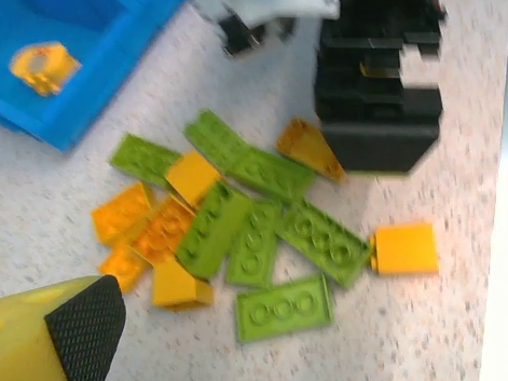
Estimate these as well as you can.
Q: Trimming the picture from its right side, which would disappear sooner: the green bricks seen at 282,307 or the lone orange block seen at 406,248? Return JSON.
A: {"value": "the lone orange block"}
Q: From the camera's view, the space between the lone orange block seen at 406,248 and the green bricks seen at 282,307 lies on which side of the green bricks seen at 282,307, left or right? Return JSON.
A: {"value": "right"}
